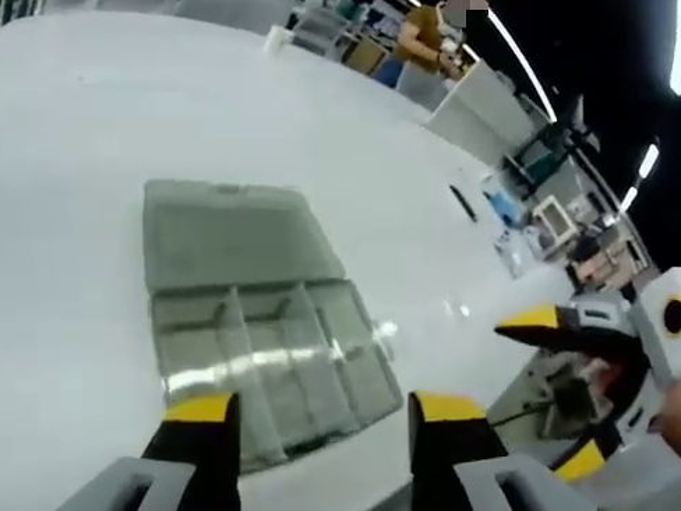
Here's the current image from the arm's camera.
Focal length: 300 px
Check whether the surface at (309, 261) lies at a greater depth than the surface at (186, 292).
yes
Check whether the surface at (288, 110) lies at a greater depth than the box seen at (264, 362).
yes
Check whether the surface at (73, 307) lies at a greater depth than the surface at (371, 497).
no
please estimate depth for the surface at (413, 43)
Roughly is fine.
1228 mm
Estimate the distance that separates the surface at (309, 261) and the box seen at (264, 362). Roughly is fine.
105 mm
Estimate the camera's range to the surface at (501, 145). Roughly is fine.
1348 mm
